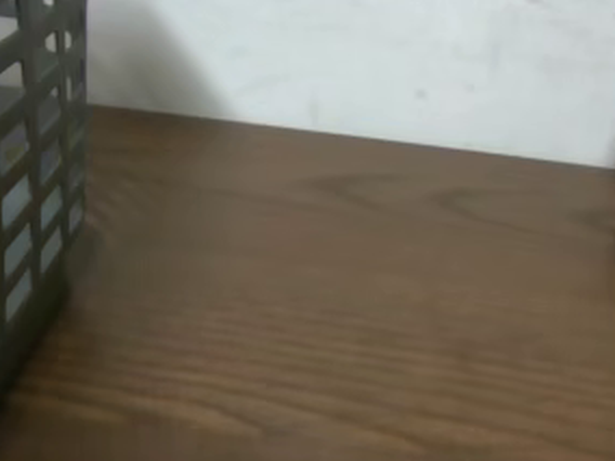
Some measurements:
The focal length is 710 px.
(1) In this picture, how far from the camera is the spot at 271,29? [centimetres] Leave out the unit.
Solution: 57.2
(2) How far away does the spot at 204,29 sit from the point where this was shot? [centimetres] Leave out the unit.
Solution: 58.0
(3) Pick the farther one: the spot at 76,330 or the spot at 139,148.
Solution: spot at 139,148
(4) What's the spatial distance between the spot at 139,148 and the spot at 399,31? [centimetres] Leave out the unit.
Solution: 22.0
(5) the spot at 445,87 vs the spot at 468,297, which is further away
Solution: spot at 445,87
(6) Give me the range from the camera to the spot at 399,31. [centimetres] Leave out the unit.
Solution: 55.9
